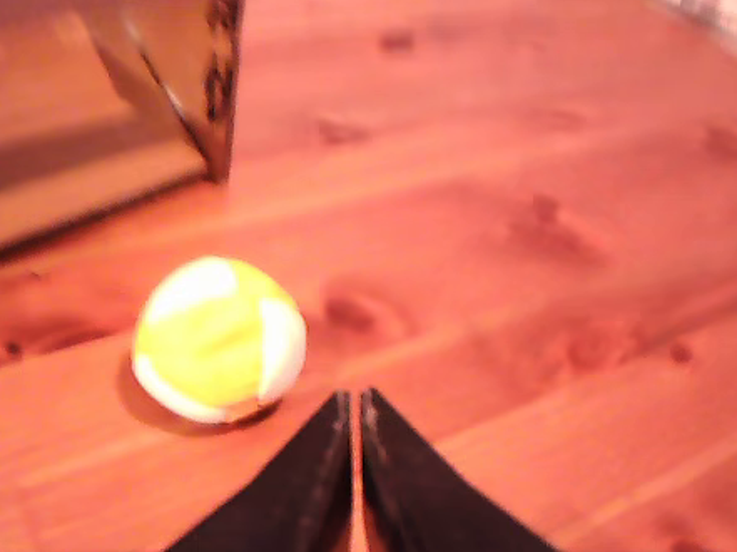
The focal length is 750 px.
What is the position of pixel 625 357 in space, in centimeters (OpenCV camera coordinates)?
(11.3, 3.6, 34.4)

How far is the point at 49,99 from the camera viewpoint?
33.8cm

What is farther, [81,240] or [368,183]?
[368,183]

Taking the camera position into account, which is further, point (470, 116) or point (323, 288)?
point (470, 116)

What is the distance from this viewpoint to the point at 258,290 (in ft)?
0.872

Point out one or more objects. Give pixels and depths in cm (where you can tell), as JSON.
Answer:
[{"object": "tower", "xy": [20, 40]}, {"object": "footbag", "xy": [219, 338], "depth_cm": 25.2}]

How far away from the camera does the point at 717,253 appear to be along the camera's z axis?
16.51 inches

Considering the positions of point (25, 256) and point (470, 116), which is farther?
point (470, 116)

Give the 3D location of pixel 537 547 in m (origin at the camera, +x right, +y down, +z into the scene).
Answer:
(0.017, 0.028, 0.080)

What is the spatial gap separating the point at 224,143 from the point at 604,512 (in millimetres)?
230

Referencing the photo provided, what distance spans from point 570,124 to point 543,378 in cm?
23.2

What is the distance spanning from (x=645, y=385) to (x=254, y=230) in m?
0.188

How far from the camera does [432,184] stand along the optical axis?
0.416 m

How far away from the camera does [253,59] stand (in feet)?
1.591

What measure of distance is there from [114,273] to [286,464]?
0.241m

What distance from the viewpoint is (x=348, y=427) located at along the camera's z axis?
114 mm

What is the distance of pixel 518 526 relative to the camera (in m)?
0.086

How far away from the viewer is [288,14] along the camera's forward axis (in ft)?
1.786
